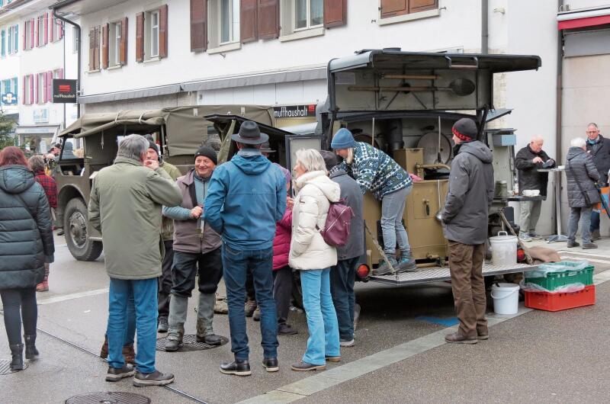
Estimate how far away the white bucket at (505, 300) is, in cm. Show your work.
Opposite edges: (505, 282), (505, 315)
Actual size ≈ 32.9 cm
Size in pixels = 315 - 282 = 33 px
Focal length ≈ 760 px
Depth = focal length · actual size / size in pixels = 760 · 32.9 / 33 = 757.7 cm
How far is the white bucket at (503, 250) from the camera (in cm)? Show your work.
Opposite edges: (503, 230), (503, 265)
Actual size ≈ 35.6 cm
Size in pixels = 265 - 230 = 35 px
Depth = focal length · actual size / size in pixels = 760 · 35.6 / 35 = 773.0 cm
